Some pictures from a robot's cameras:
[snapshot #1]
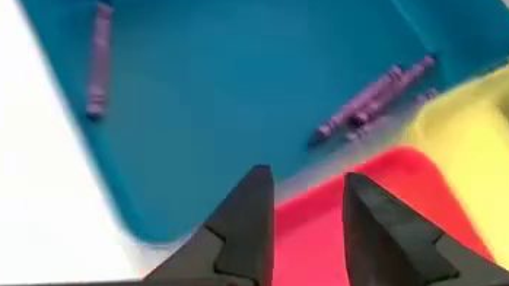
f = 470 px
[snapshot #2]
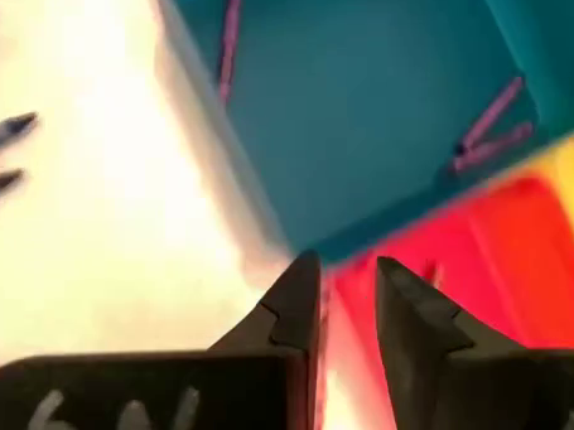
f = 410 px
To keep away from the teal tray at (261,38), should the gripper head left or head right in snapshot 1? right
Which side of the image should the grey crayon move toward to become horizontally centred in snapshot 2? right
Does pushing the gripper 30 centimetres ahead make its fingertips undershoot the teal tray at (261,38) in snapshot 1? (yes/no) no
